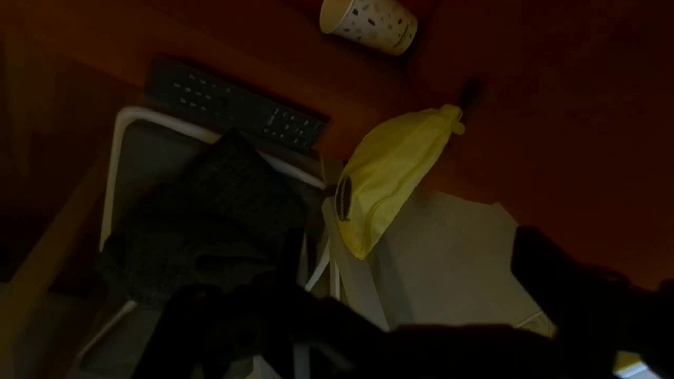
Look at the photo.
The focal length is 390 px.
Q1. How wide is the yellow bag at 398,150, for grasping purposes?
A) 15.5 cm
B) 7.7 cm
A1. B

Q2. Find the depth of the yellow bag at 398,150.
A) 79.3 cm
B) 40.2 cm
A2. B

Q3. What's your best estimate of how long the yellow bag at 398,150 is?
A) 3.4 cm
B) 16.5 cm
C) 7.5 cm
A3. B

